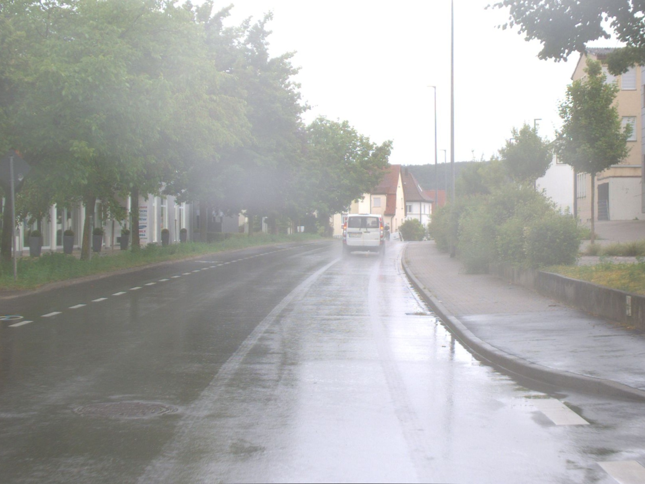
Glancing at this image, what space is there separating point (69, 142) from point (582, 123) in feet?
50.4

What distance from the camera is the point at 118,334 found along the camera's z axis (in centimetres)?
4262

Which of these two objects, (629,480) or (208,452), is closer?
(629,480)

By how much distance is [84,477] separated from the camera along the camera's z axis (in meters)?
8.29

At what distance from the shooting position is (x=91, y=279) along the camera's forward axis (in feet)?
101

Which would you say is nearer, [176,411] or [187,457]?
[187,457]

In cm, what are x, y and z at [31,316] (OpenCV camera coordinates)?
(-438, 111, 2083)

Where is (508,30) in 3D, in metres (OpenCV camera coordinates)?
(2.56, -2.89, 19.02)

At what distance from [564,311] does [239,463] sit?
43.0ft

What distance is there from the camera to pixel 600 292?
19.6 metres

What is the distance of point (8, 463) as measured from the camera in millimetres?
8534

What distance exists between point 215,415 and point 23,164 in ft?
61.1

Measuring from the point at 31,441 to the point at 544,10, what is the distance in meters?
11.3

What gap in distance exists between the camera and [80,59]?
29114mm

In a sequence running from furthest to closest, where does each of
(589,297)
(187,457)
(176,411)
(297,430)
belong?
(589,297)
(176,411)
(297,430)
(187,457)

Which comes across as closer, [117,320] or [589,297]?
[589,297]

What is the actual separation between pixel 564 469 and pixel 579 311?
40.4ft

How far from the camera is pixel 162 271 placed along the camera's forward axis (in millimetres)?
37632

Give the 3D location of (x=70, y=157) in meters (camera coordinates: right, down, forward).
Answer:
(-6.20, -2.06, 33.97)

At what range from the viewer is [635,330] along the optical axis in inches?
668

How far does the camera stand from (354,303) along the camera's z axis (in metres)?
60.0

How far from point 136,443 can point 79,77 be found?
1934 cm

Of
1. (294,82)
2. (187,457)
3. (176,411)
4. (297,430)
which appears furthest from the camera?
(294,82)
